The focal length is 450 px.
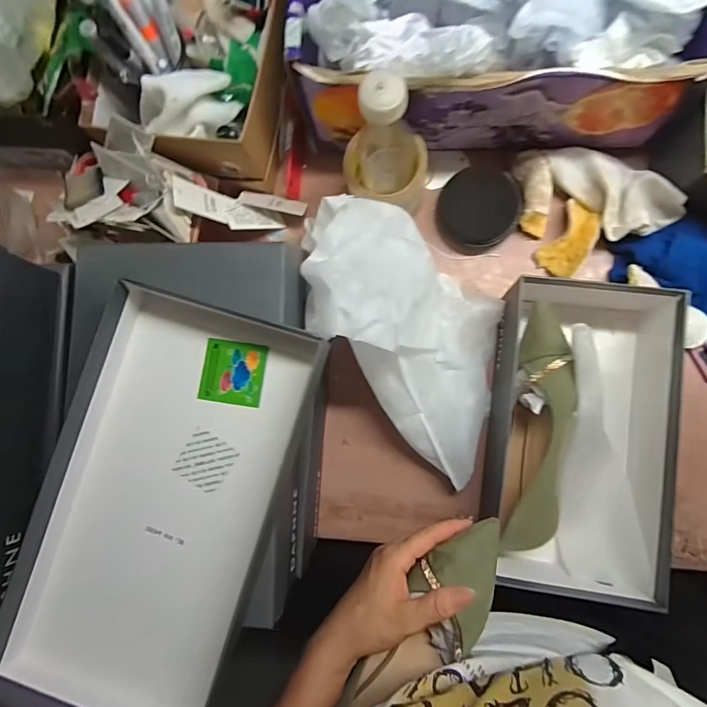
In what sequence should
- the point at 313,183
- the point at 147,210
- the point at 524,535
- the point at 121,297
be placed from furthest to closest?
the point at 313,183, the point at 147,210, the point at 524,535, the point at 121,297

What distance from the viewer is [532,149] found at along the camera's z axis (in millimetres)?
518

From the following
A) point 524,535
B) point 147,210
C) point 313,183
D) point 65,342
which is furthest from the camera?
point 313,183

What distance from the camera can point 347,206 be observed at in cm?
41.4

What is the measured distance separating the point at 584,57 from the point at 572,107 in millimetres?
47

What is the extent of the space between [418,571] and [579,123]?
0.478 meters

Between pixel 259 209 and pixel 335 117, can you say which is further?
pixel 259 209

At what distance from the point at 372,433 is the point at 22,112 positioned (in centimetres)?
55.3

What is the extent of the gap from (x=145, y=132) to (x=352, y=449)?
409mm

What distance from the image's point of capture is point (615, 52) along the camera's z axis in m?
0.413

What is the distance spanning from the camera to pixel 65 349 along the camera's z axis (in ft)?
1.241

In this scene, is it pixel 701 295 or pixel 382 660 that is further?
pixel 701 295

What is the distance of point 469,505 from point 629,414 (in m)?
0.206

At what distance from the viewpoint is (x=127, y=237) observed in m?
0.523

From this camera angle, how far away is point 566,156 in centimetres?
50.9

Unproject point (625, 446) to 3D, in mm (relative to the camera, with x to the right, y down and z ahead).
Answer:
(300, 103, 483)

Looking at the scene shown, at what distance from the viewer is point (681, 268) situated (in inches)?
18.58

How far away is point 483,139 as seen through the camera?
0.515 metres

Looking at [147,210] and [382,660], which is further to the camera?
[147,210]

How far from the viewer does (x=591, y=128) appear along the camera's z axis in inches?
19.07

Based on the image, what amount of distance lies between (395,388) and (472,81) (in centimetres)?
29.7

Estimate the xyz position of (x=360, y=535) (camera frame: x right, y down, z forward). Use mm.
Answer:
(9, 205, 497)

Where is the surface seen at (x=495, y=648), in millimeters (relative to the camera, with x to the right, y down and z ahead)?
(137, 282, 419)
